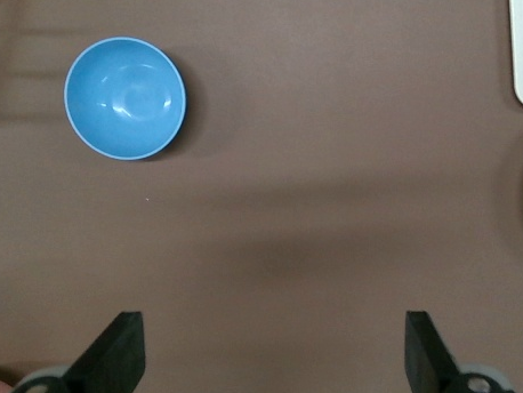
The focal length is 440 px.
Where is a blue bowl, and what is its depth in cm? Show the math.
Location: (123, 88)
Edge pixels: (80, 54), (168, 142)
Apparent size = √((168 - 80)² + (142 - 54)²) = 124 px
True size ≈ 13.3 cm
Distance = focal length × true size / apparent size = 440 × 13.3 / 124 = 47.2 cm
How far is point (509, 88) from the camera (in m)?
0.53
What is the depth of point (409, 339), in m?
0.14
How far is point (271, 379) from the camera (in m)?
0.58
